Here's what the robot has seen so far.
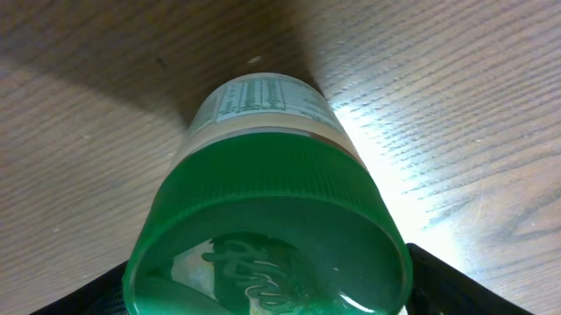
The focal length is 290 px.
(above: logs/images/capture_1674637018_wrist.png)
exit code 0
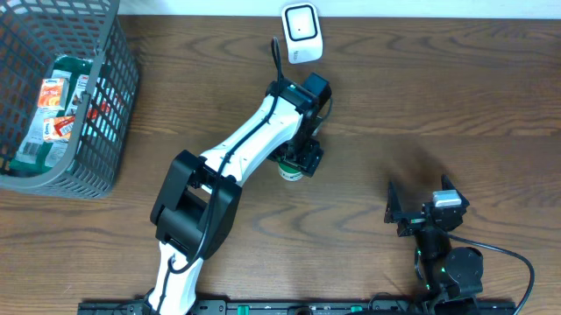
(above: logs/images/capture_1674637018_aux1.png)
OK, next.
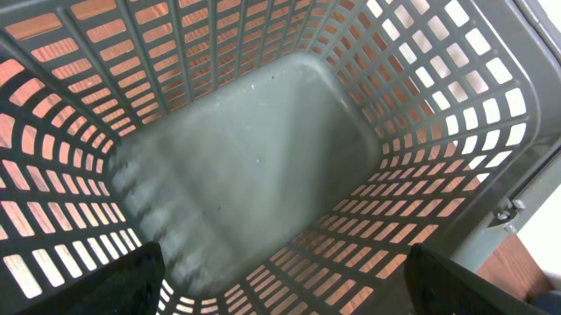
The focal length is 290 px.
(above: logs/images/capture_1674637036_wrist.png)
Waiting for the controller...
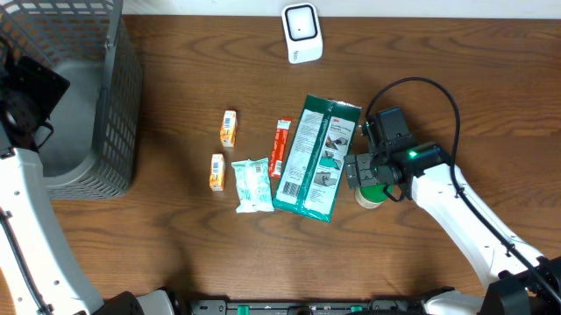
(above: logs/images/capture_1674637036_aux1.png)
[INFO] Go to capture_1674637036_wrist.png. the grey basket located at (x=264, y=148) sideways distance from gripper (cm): 2.2 to the left
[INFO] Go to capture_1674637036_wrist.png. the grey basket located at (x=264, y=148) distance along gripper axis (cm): 26.8
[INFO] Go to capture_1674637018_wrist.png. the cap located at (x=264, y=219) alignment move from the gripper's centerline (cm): 0.3 to the left, 3.5 up
